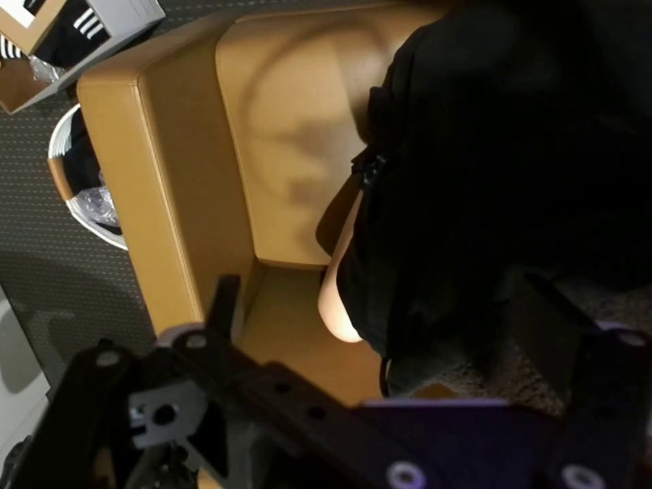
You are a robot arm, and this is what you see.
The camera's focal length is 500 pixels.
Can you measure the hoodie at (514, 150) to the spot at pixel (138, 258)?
62.1cm
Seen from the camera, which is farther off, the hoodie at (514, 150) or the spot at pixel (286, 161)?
the spot at pixel (286, 161)
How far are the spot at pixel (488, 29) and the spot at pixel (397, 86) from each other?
16.4cm
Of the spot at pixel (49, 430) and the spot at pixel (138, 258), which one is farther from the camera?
the spot at pixel (138, 258)
